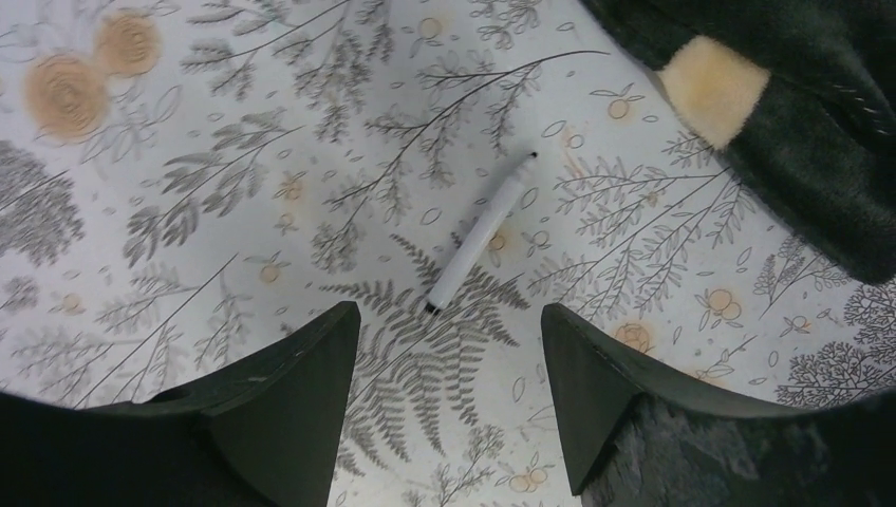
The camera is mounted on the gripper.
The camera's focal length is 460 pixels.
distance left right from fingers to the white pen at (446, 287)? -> 0.002 m to the left
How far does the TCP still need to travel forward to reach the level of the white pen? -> 0.041 m
